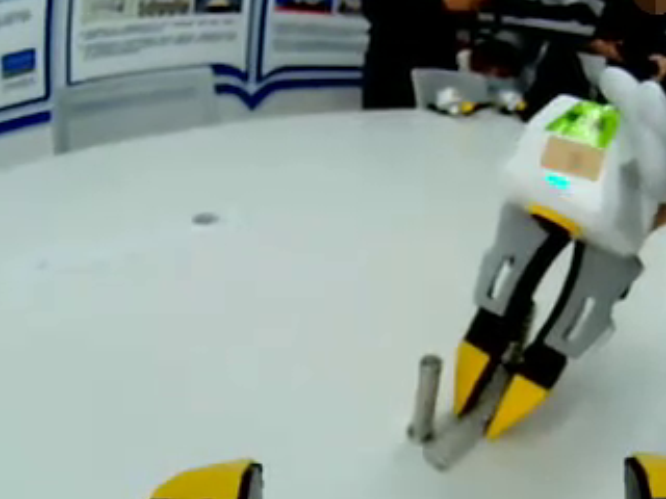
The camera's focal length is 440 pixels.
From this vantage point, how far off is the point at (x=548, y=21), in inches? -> roughly 81.2 inches
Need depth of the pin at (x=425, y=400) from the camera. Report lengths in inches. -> roughly 8.7 inches
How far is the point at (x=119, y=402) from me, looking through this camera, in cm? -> roughly 25.7 centimeters
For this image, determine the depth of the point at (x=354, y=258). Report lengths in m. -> roughly 0.438 meters
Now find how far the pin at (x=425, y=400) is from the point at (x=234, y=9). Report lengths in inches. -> roughly 89.5 inches
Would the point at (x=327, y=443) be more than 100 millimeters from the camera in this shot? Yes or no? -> yes
